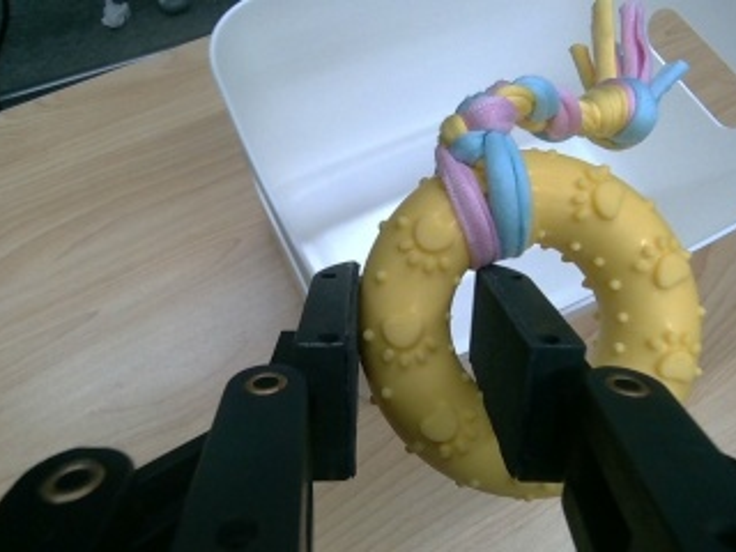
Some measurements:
The actual distance between the spot at pixel 72,70 and the spot at pixel 146,136 is close to 1.03m.
Measured from the camera, the spot at pixel 557,169 is 0.08m away.
From the lens, the spot at pixel 146,136 is about 0.36m away.
